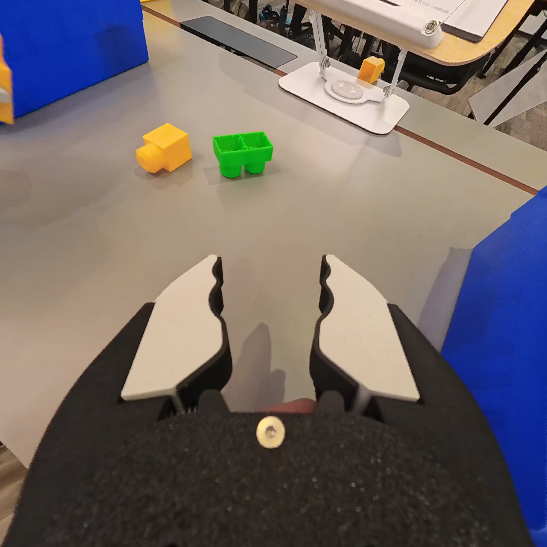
(1) For my depth test, please say which of the spot at pixel x=524, y=309 and the spot at pixel x=163, y=152 is the farther object.
Solution: The farther one is the spot at pixel x=163, y=152.
(2) Measure how far the spot at pixel x=524, y=309 and the spot at pixel x=163, y=152 are from each other. Answer in mm.
Solution: About 343 millimetres apart.
(3) Give the 3D distance separating the spot at pixel x=86, y=59 and the spot at pixel x=16, y=89. Answer in mm.
Solution: Around 102 millimetres, point to point.
